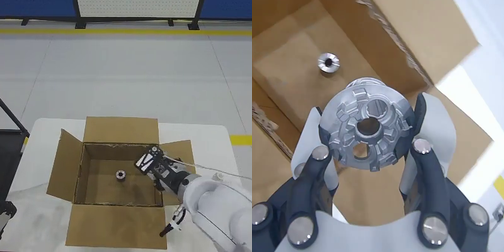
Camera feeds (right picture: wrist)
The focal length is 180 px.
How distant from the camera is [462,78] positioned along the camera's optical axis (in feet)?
1.59

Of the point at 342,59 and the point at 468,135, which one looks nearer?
the point at 468,135

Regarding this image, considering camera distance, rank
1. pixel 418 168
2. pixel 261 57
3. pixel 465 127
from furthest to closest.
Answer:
1. pixel 261 57
2. pixel 465 127
3. pixel 418 168

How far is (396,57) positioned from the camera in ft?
1.01

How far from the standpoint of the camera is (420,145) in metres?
0.09

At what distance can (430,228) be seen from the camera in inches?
2.54

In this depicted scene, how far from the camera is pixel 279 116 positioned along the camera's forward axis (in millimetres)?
326

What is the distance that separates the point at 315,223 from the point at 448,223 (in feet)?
0.15

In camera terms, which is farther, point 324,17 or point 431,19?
point 324,17

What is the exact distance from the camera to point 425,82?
0.29 m

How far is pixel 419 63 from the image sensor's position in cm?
28.4

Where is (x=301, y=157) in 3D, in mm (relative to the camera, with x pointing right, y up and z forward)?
(-41, -18, 97)

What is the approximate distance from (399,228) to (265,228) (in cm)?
5.1

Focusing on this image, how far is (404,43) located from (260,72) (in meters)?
0.30

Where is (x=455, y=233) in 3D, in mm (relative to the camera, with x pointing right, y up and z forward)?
(31, -44, 77)

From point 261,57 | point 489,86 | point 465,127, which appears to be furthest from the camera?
point 489,86

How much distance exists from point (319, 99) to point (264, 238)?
347 mm

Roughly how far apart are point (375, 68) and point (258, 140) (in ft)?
0.91

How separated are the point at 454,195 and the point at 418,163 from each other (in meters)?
0.02

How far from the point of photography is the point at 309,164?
0.09 metres

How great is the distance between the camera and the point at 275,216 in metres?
0.08

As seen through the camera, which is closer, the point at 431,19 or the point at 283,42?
the point at 431,19

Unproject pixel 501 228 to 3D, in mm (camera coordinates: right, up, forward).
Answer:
(919, -770, 1399)
